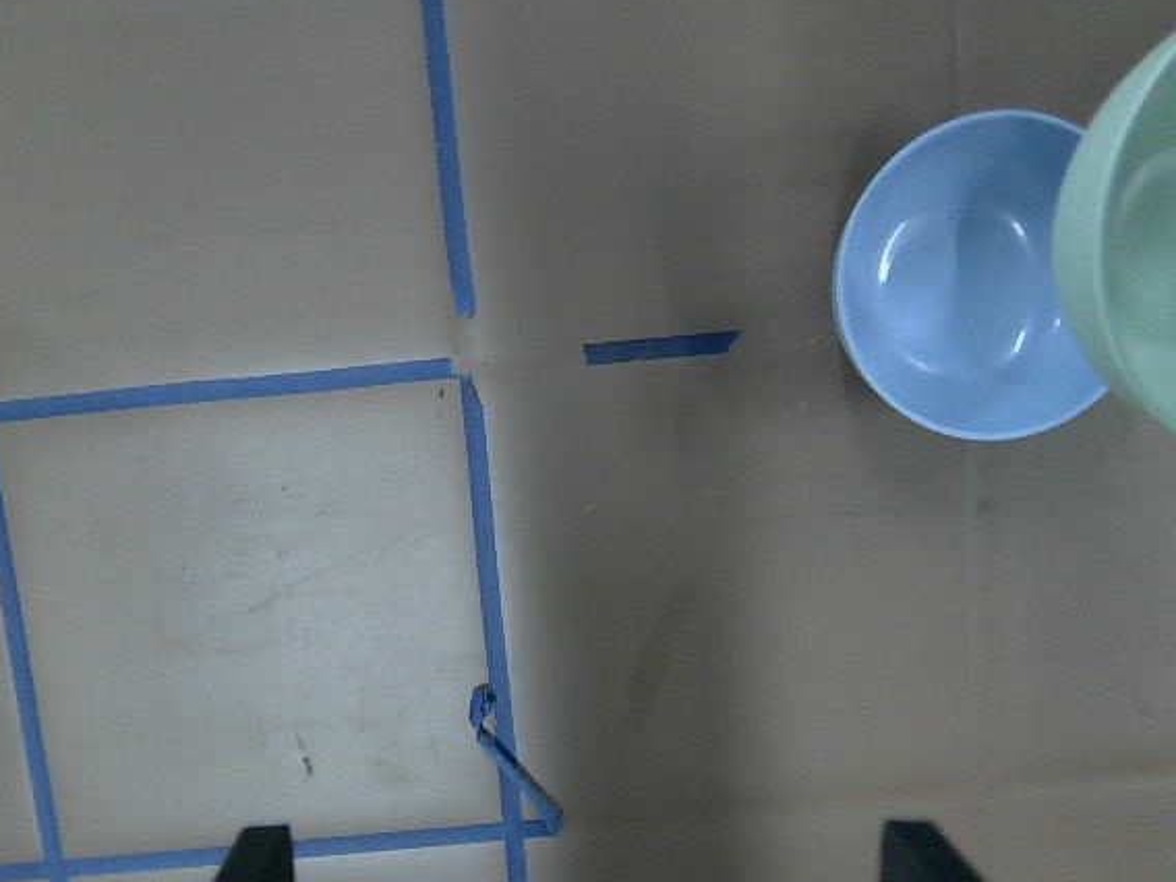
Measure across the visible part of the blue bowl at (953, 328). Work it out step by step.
Real size ≈ 13.1 cm
Opposite edges: (949, 123), (977, 439)
Size in pixels = √((977 − 949)² + (439 − 123)²) = 317 px
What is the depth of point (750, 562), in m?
0.474
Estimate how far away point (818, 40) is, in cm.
43.8
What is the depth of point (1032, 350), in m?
0.440
